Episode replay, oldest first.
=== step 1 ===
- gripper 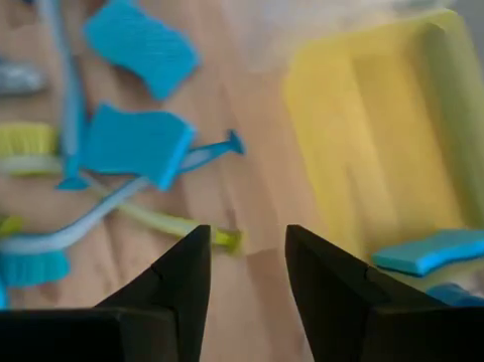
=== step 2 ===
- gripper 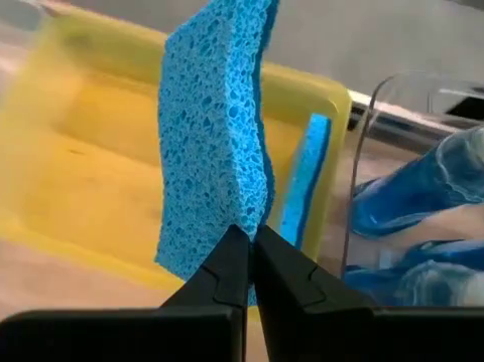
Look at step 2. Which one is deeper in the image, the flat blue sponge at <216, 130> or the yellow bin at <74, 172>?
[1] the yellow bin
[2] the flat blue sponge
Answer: [1]
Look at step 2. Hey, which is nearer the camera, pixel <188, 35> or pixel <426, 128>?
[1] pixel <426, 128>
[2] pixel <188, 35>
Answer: [2]
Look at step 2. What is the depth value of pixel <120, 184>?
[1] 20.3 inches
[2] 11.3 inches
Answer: [2]
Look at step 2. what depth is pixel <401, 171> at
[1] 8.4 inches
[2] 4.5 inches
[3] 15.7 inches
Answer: [1]
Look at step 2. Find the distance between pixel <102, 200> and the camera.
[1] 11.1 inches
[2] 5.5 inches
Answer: [1]
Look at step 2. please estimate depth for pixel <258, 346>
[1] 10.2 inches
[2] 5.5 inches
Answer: [1]
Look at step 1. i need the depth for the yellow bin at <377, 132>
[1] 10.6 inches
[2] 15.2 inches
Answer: [2]
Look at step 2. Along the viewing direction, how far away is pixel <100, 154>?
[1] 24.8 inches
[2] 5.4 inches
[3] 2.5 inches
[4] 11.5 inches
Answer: [4]
